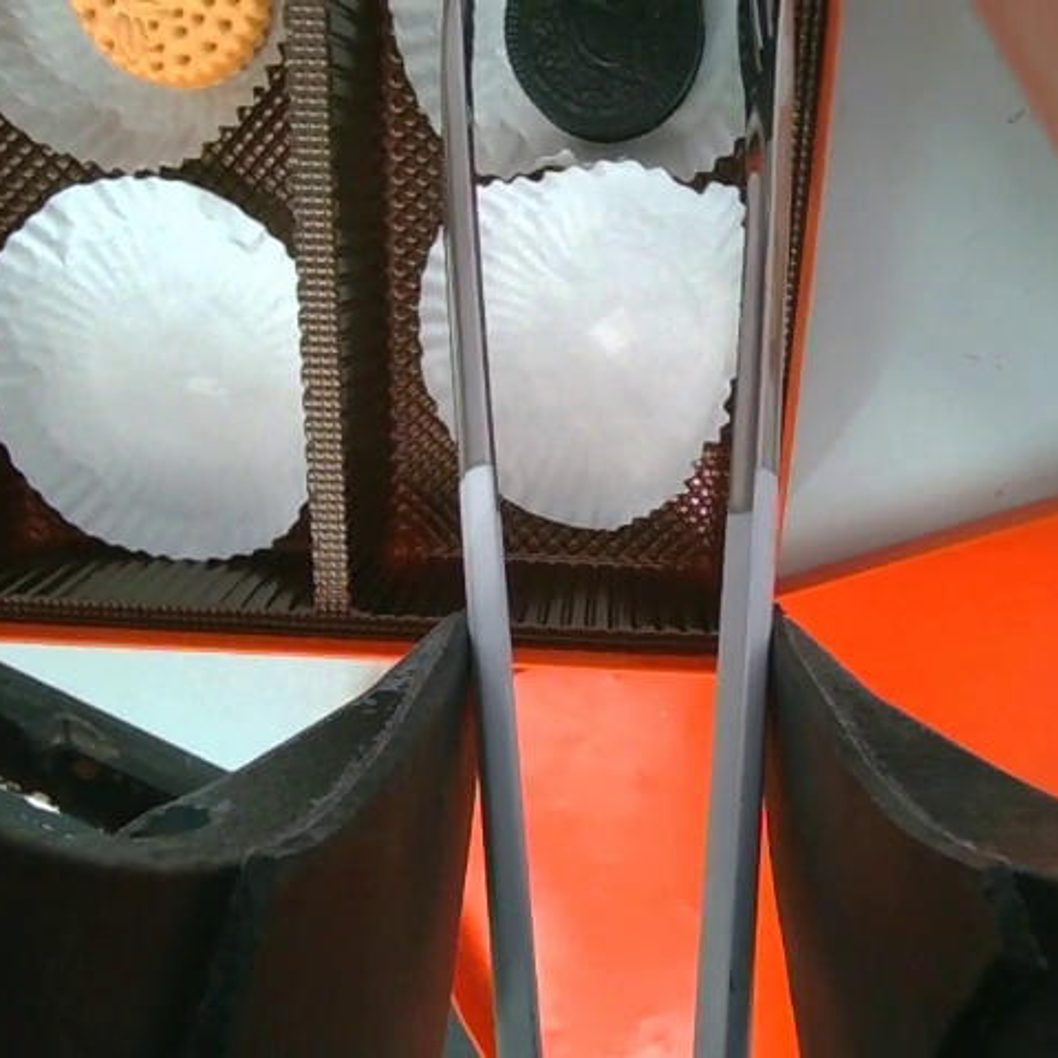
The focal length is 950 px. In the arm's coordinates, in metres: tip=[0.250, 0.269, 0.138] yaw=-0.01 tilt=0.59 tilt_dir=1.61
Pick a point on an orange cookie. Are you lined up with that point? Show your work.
Orange cookie: at (179, 42)
Where the gripper would land: (638, 469)
Offset right in the picture: about -0.109 m
Offset up in the picture: about 0.104 m
Picture right, in the arm's axes = (cos(yaw), sin(yaw)) = (cos(-0.01), sin(-0.01)) = (1.000, -0.010)
Picture up, in the arm's axes = (-sin(yaw), cos(yaw)) = (0.010, 1.000)
Move = offset right * picture right + offset up * picture up = -0.109 * (1.000, -0.010) + 0.104 * (0.010, 1.000) = (-0.108, 0.105) m
New position = tip + move = (0.250, 0.269) + (-0.108, 0.105) = (0.142, 0.374) m
Length of the move = sqrt((-0.108)^2 + 0.105^2) = 0.151 m
Lined up (within 0.02 m)? 0.151 >= 0.02, so no
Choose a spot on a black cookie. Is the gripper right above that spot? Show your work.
Black cookie: at (600, 54)
Where the gripper would land: (638, 469)
Offset right in the picture: about -0.010 m
Offset up in the picture: about 0.102 m
Picture right, in the arm's axes = (cos(yaw), sin(yaw)) = (cos(-0.01), sin(-0.01)) = (1.000, -0.010)
Picture up, in the arm's axes = (-sin(yaw), cos(yaw)) = (0.010, 1.000)
Move = offset right * picture right + offset up * picture up = -0.010 * (1.000, -0.010) + 0.102 * (0.010, 1.000) = (-0.009, 0.102) m
New position = tip + move = (0.250, 0.269) + (-0.009, 0.102) = (0.241, 0.371) m
Length of the move = sqrt((-0.009)^2 + 0.102^2) = 0.102 m
Lined up (within 0.02 m)? 0.102 >= 0.02, so no
